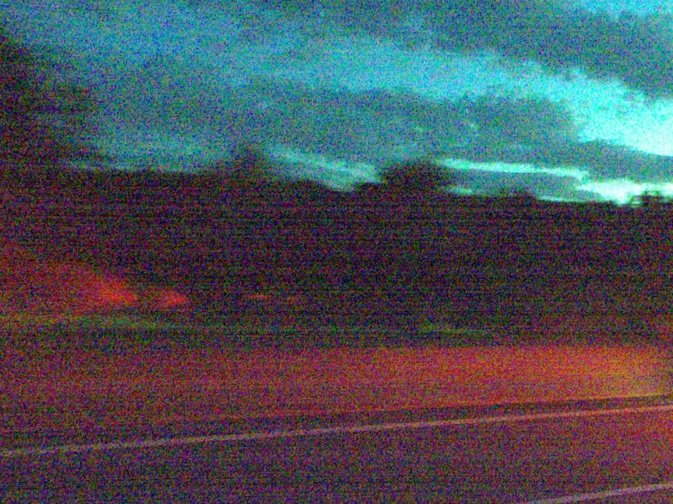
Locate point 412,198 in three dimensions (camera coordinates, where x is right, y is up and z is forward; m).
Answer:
(4.70, 3.13, 45.24)

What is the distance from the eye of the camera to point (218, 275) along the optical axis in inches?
1801

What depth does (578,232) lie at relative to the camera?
5239cm

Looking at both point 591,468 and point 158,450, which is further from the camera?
point 158,450

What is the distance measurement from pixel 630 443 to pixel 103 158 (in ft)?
148

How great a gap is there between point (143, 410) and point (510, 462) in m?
4.47

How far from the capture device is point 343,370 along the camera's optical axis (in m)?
10.1

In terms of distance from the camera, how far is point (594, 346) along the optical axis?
38.6 feet

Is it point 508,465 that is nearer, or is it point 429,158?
point 508,465

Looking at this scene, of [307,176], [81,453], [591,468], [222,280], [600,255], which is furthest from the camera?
[307,176]

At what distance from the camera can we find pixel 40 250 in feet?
172

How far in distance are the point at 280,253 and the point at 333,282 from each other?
4.61 m

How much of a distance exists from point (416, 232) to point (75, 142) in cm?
2066

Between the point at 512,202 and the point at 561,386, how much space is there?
4284 centimetres

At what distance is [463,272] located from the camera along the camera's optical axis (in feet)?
150

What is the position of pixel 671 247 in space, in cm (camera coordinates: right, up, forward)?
(2488, 48, 5244)

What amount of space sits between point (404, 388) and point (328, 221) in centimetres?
3934

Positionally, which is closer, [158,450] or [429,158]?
[158,450]

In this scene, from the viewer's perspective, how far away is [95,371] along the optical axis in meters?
9.10

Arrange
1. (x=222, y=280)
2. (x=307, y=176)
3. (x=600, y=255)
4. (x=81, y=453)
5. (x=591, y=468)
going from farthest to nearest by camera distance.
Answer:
(x=307, y=176)
(x=600, y=255)
(x=222, y=280)
(x=81, y=453)
(x=591, y=468)

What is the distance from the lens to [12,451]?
743cm

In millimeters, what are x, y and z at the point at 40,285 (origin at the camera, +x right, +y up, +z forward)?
(-16823, -1998, 46793)

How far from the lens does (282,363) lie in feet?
32.3
